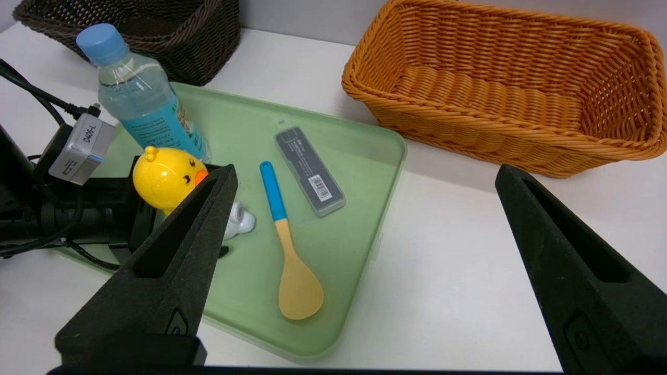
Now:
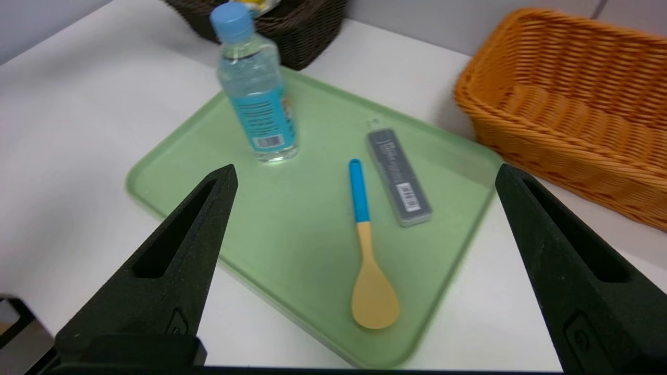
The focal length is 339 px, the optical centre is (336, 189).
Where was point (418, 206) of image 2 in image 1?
[329, 195]
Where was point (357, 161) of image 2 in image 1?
[268, 163]
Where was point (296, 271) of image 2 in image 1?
[221, 281]
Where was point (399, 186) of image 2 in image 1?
[310, 179]
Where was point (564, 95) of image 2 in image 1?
[450, 70]
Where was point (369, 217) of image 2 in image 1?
[285, 214]
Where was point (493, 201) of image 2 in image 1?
[400, 176]
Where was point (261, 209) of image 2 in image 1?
hidden
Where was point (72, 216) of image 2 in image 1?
out of view
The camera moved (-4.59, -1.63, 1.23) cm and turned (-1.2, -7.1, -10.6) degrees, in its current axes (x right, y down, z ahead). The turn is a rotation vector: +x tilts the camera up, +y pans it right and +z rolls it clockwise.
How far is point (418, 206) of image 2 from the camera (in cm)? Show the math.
In image 1: (329, 195)
Lens distortion: small
Without the rotation = (329, 195) rotated by (1.2, 7.1, 10.6) degrees = (371, 190)
Shift in x = 371 - 418 = -47 px
Pixels from centre = 371 - 336 = 35 px
Depth = (focal length * move right - pixels from centre * move ahead) / shift = (339 * (-4.59) - 35 * 1.23) / (-47) = (-1556.01 - 43.05) / (-47) = -1599.06 / (-47) = 34.0 cm
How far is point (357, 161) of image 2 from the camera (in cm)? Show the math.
In image 1: (268, 163)
Lens distortion: small
Without the rotation = (268, 163) rotated by (1.2, 7.1, 10.6) degrees = (317, 148)
Shift in x = 317 - 357 = -40 px
Pixels from centre = 317 - 336 = -19 px
Depth = (focal length * move right - pixels from centre * move ahead) / shift = (339 * (-4.59) - (-19) * 1.23) / (-40) = (-1556.01 - (-23.37)) / (-40) = -1532.64 / (-40) = 38.3 cm
